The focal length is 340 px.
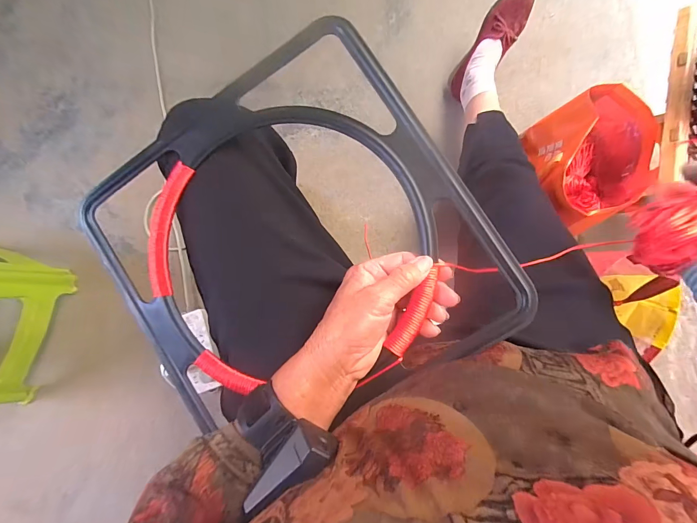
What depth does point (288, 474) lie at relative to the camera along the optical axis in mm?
217

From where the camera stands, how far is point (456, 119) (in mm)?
867

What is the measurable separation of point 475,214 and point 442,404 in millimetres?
158

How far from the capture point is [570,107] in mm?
590

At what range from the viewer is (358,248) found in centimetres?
85.3

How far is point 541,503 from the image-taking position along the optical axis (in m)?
0.143

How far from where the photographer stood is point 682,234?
0.295 metres

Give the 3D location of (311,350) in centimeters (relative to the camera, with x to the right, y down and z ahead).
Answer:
(-2.8, 6.9, 26.1)

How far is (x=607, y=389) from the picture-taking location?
0.782 ft

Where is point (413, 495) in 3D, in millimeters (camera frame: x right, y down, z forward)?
(32, 116, 163)

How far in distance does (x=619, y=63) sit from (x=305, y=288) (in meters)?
1.055

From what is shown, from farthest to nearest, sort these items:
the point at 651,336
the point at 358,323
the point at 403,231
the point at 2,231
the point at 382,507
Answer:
the point at 2,231, the point at 403,231, the point at 651,336, the point at 358,323, the point at 382,507

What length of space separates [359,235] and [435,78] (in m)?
0.459

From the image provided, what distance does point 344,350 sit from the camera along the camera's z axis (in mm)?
258

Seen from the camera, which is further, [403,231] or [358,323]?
[403,231]

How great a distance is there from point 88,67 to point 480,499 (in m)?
1.290

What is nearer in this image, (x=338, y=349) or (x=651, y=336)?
(x=338, y=349)

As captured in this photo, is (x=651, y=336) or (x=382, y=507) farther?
(x=651, y=336)

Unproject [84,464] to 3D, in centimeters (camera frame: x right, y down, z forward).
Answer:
(-64.3, 49.8, 84.1)

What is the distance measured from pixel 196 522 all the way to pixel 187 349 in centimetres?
15.1

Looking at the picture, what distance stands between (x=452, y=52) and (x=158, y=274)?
89.1 centimetres

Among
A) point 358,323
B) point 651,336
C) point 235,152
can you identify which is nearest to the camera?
point 358,323

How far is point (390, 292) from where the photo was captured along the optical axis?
264 mm
